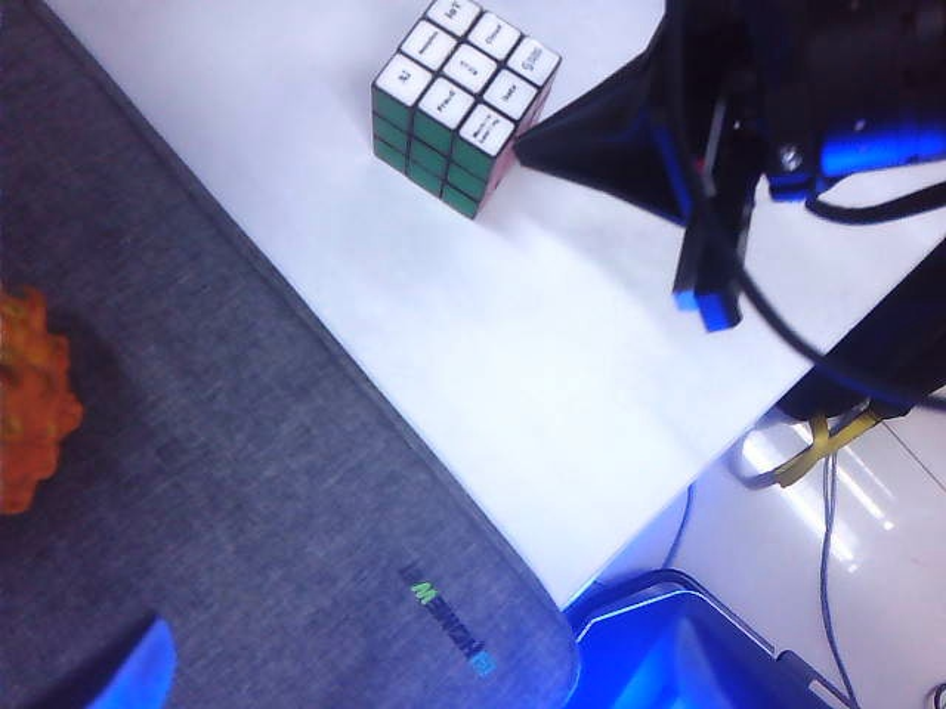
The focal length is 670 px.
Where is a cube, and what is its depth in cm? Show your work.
Pixel: (464, 84)
Opposite edges: (393, 58), (515, 137)
Apparent size = √((515 − 393)² + (137 − 58)²) = 145 px
True size ≈ 5.7 cm
Distance = focal length × true size ÷ apparent size = 670 × 5.7 ÷ 145 = 26.3 cm
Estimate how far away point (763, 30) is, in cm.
20.2
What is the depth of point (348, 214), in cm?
30.9
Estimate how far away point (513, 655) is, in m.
0.253
